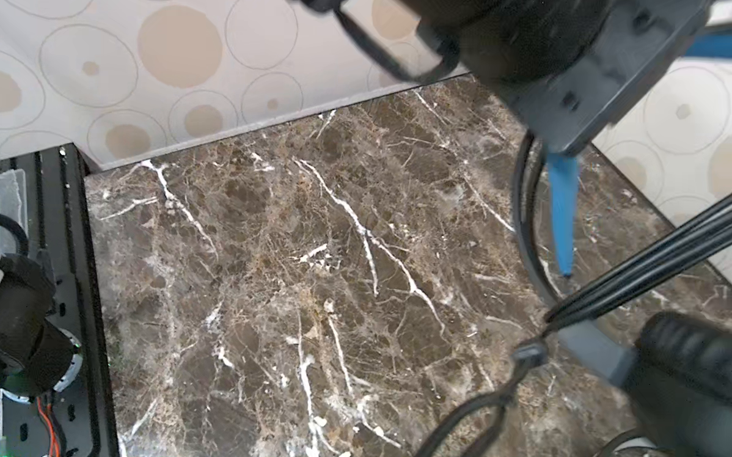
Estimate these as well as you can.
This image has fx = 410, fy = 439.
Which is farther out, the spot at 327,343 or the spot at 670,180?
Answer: spot at 670,180
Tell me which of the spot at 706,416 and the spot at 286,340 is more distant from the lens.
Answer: spot at 286,340
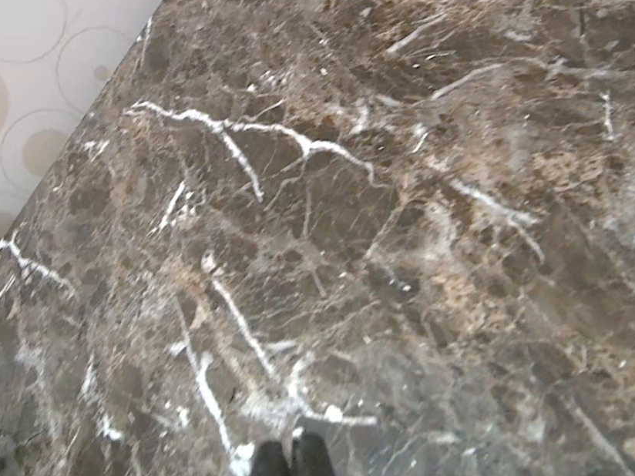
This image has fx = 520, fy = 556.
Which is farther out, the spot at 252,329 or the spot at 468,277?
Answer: spot at 252,329
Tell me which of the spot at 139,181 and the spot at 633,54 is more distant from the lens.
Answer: spot at 139,181
